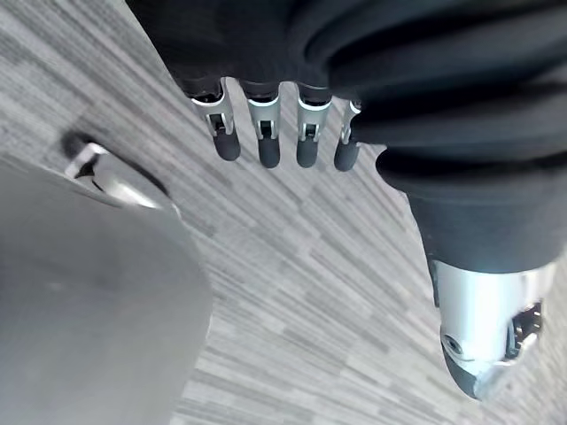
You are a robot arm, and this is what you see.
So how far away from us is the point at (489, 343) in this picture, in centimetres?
Around 10.3 cm.
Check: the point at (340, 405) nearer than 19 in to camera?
No.
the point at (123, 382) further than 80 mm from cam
Yes.
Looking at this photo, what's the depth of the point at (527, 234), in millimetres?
Around 75 mm.
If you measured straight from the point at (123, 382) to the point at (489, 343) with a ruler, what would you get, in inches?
Around 6.9 in.
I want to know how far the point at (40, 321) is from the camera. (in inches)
Around 4.2 in.
